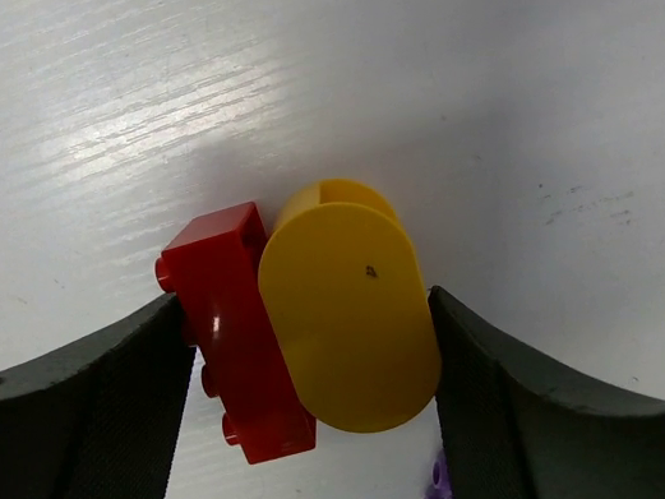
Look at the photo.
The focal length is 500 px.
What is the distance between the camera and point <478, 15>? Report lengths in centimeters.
Around 12.8 cm.
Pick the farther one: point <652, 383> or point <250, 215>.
Point <652, 383>.
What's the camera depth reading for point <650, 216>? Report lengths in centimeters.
Around 14.7 cm.
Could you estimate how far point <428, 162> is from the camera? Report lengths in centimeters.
Around 14.1 cm.
